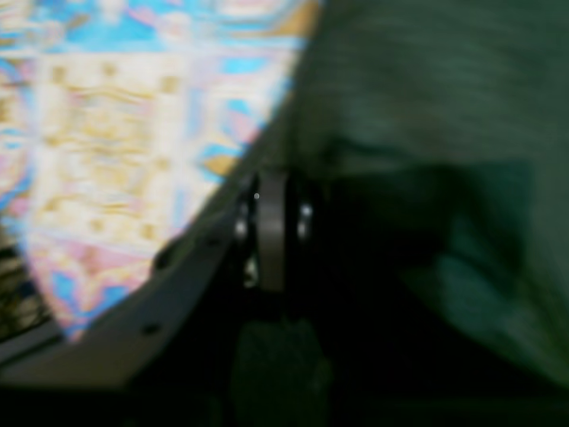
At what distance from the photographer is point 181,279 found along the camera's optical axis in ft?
0.235

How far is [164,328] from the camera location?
0.183 feet

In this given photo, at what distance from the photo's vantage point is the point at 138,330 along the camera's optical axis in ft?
0.182

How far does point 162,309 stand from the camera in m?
0.062

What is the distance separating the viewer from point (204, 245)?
0.275ft

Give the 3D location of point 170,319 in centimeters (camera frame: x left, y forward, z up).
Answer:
(2.1, 5.9, -1.9)

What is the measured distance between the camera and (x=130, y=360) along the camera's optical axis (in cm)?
4.8

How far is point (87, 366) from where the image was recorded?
4.7 cm

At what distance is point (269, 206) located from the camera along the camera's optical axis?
9.2 centimetres

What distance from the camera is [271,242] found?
9.2cm
